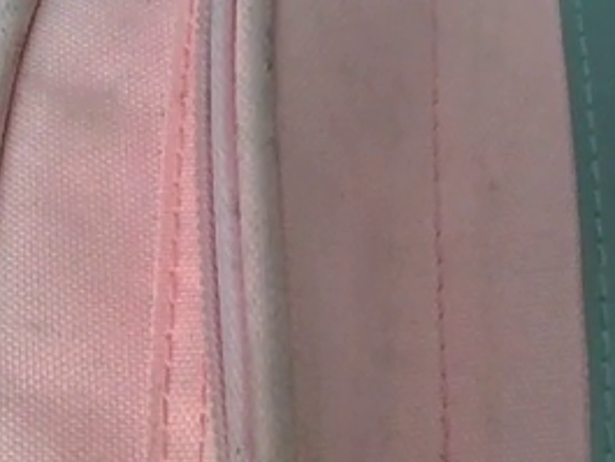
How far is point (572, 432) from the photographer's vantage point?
0.416 feet

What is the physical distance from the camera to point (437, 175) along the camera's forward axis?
0.447 ft

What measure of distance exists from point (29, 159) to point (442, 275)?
0.062m

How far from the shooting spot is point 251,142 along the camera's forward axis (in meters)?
0.109

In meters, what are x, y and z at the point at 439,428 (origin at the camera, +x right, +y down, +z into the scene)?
(0.018, 0.027, 0.125)

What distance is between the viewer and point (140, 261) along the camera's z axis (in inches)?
5.02

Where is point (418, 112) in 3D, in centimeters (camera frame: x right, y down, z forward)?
(1.6, -1.7, 13.7)

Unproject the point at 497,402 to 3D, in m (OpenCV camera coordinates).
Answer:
(0.027, 0.024, 0.128)

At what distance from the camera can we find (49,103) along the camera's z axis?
137 millimetres

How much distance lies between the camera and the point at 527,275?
0.437 ft

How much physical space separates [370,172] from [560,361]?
0.124ft

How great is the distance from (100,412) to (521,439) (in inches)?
2.28

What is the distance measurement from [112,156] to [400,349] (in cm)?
5.0

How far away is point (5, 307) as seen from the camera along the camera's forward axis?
4.89 inches

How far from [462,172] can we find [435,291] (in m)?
0.019

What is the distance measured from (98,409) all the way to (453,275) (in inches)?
2.10

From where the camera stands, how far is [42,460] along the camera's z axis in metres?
0.116

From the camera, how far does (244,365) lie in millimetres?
98
